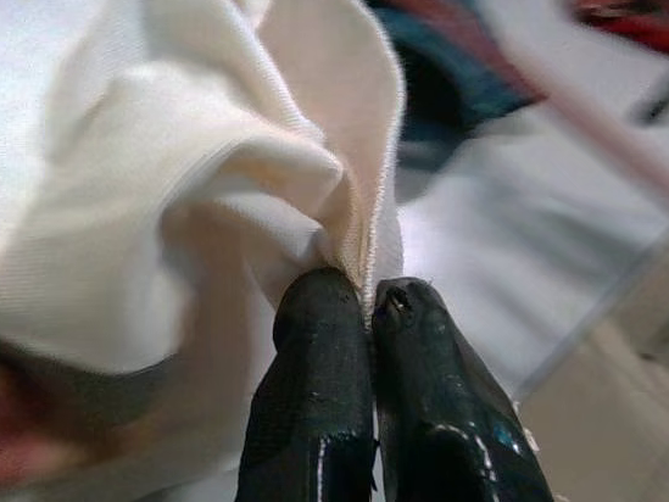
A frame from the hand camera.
From where the camera stands, is the spot at pixel column 380, row 352 or the spot at pixel column 372, row 26 closer?
[a] the spot at pixel column 372, row 26
[b] the spot at pixel column 380, row 352
[b]
What's the distance from my viewpoint to the spot at pixel column 11, row 458?
[a] 0.203 m
[b] 0.118 m
[c] 0.347 m
[d] 0.069 m
[b]
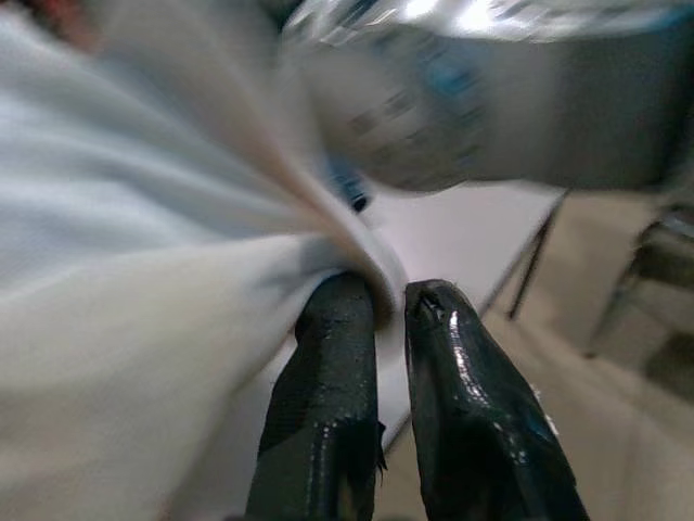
What's the distance from my viewpoint to the spot at pixel column 281, row 308?
[a] 0.055 m
[b] 0.080 m
[b]
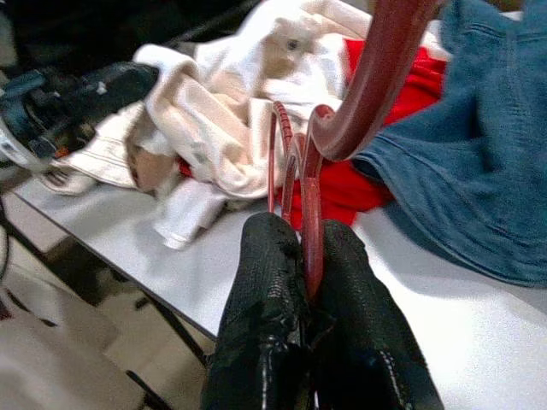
What's the distance from my viewpoint to the spot at pixel column 455, row 129?
[a] 0.081 m
[b] 0.197 m
[c] 0.309 m
[d] 0.126 m
[c]
